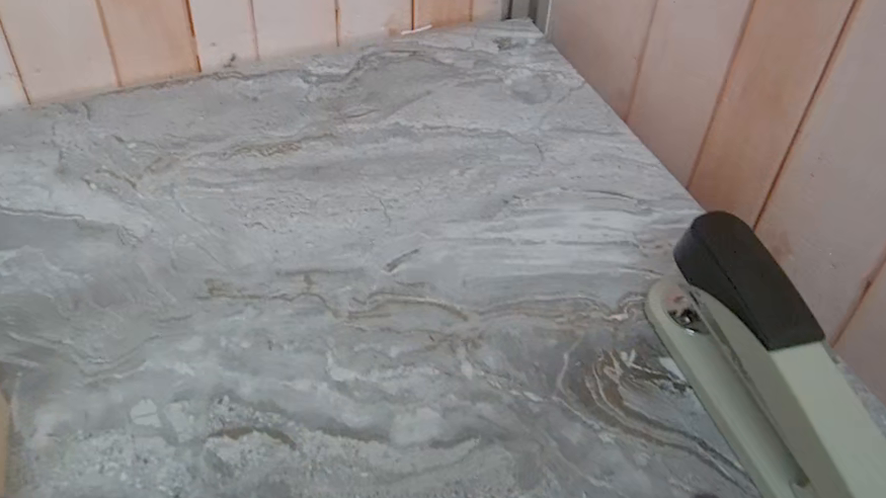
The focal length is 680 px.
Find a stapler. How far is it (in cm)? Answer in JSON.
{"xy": [733, 322], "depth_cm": 29.1}
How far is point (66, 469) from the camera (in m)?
0.303
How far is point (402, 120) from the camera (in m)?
0.484
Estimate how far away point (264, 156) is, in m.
0.463
